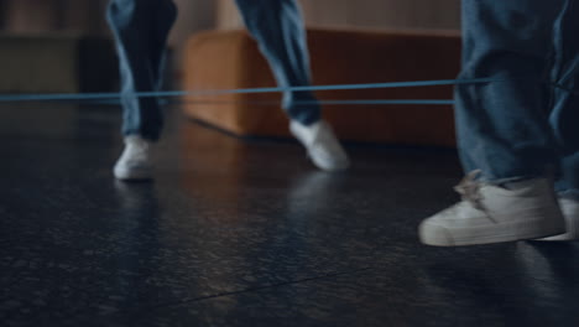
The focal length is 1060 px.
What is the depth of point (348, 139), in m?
4.087
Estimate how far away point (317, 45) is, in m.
3.977
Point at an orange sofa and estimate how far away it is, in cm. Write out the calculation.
Location: (329, 69)
Edge pixels: (186, 79), (450, 87)
Size in the image = sqrt((450 - 186)^2 + (87 - 79)^2) = 264 px
Physical size ≈ 99.1 cm
Distance = focal length * physical size / size in the image = 1060 * 99.1 / 264 = 397.9 cm
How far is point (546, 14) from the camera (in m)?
1.918
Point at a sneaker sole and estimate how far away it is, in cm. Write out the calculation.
Location: (489, 233)
Edge pixels: (420, 238), (564, 228)
Size in the image = sqrt((564 - 420)^2 + (238 - 228)^2) = 144 px
Physical size ≈ 26.9 cm
Distance = focal length * physical size / size in the image = 1060 * 26.9 / 144 = 198.0 cm
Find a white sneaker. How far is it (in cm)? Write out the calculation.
Location: (495, 214)
Edge pixels: (418, 228), (557, 204)
Size in the image = sqrt((557 - 418)^2 + (228 - 204)^2) = 141 px
Physical size ≈ 26.0 cm
Distance = focal length * physical size / size in the image = 1060 * 26.0 / 141 = 195.5 cm
